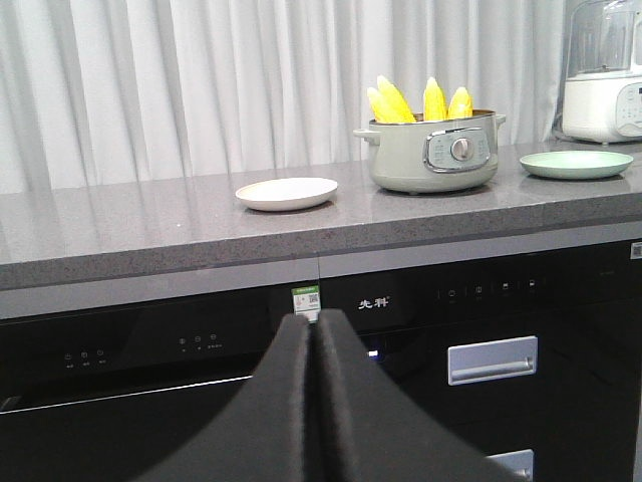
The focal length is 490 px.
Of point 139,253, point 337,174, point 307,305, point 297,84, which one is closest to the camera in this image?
point 139,253

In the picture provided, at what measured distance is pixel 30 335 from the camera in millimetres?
764

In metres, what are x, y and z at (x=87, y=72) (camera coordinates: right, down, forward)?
(-0.557, -0.367, 1.257)

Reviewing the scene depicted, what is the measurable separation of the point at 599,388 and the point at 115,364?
0.852 meters

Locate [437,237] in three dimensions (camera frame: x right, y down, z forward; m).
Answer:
(0.204, 0.029, 0.792)

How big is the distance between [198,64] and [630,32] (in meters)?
1.090

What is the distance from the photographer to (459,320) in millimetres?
851

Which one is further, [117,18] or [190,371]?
[117,18]

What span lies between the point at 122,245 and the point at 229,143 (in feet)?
2.114

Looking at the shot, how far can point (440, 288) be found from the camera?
2.726 feet

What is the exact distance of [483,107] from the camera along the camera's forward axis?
140.0 centimetres

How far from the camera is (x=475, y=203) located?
32.67 inches

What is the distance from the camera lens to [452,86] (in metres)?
1.386

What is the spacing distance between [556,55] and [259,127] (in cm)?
83.4

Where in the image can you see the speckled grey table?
(149, 216)

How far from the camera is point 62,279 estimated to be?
0.742 m

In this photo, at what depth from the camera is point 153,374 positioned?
807 mm
